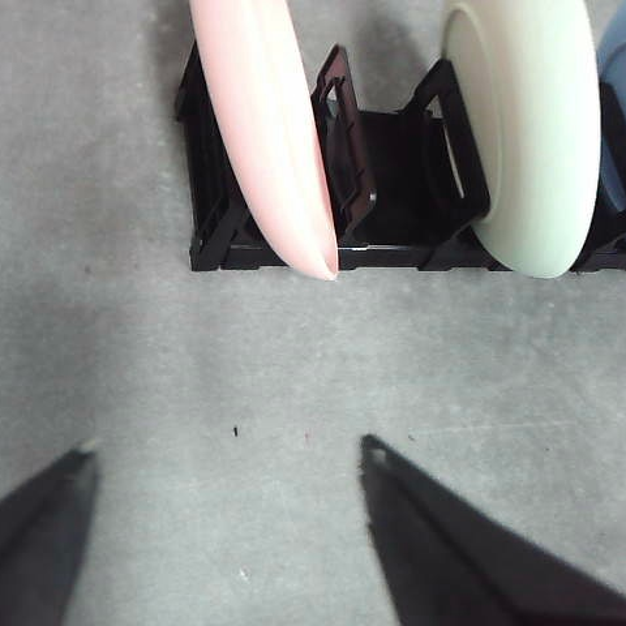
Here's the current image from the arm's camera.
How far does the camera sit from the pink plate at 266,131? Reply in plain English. I'd say 227 mm.
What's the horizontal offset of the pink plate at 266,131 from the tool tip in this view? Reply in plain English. It's 13 mm right.
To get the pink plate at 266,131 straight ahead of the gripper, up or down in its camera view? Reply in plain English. The answer is up.
